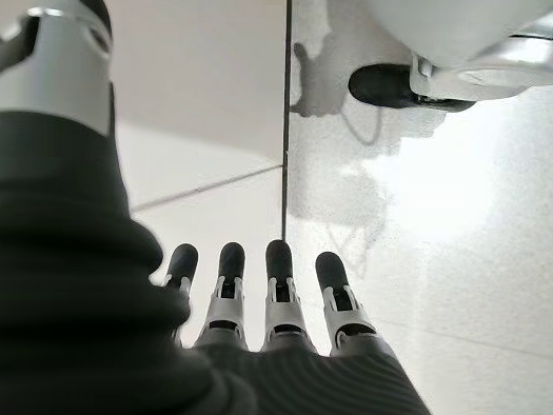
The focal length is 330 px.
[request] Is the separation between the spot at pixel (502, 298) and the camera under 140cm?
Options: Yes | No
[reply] Yes
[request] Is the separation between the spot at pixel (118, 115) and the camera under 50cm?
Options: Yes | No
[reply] Yes
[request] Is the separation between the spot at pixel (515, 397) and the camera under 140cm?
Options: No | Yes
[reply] Yes
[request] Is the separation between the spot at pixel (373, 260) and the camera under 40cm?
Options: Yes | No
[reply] No
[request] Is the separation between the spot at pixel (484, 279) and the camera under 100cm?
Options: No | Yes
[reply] Yes
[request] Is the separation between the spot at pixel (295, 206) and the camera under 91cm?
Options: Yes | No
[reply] Yes
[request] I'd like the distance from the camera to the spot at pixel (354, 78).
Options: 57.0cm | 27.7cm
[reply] 57.0cm
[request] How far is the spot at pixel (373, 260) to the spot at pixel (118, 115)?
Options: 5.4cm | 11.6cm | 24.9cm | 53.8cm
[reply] 53.8cm
